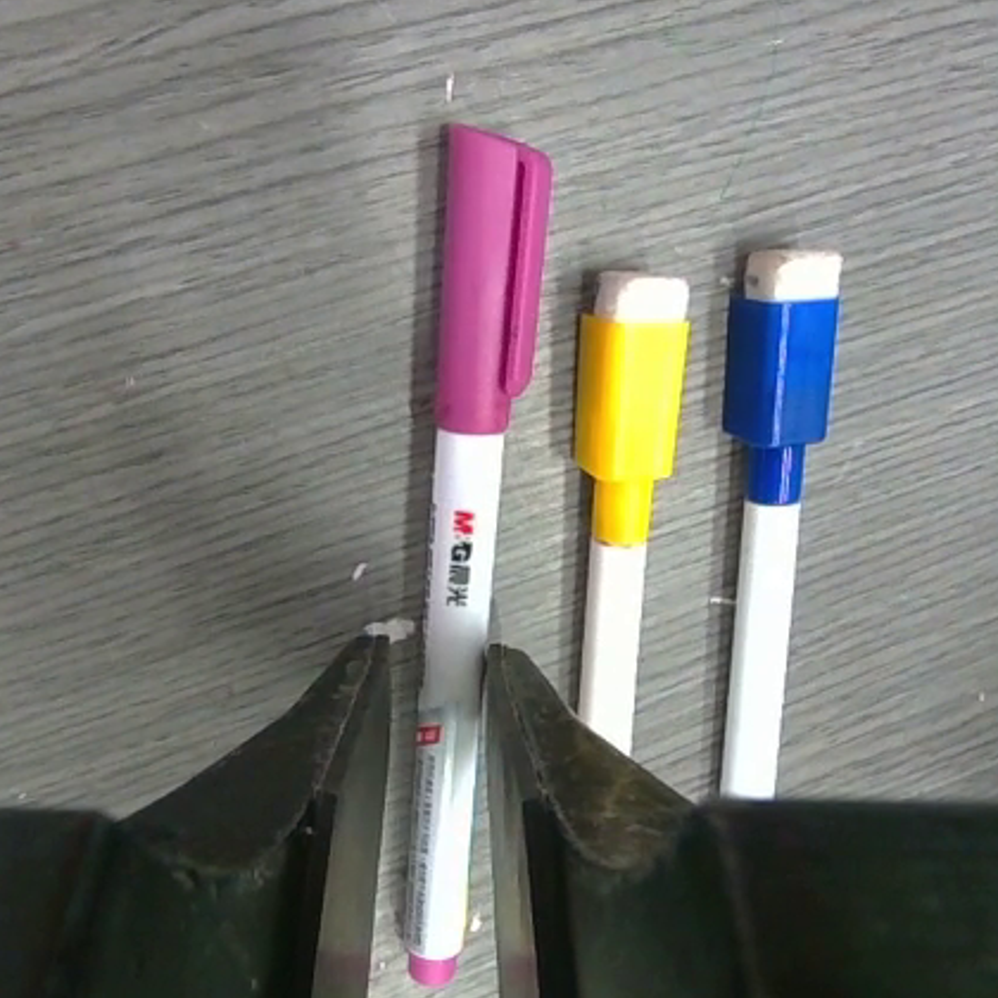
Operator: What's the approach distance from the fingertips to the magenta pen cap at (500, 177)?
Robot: 3.5cm from the fingertips.
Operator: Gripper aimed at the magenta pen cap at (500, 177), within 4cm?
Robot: No.
